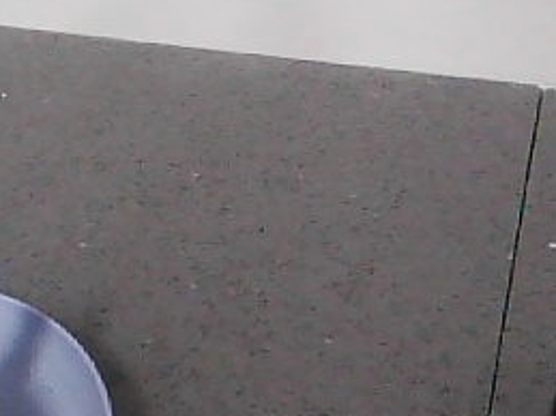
Operator: In terms of depth, which comes first from the camera: point <112, 395> or point <411, 232>?
Robot: Point <112, 395>
Operator: I'm wondering how far point <475, 194> is from point <290, 76>. A rough figure will do. Write numbers in words.
Robot: Six inches
Operator: Of point <59, 327> and point <475, 194>, which sits deeper in the scene?
Robot: Point <475, 194>
Operator: I want to know how far point <290, 76> is from the camera. A rough figure will do. Write numbers in words.
Robot: Twenty-seven inches
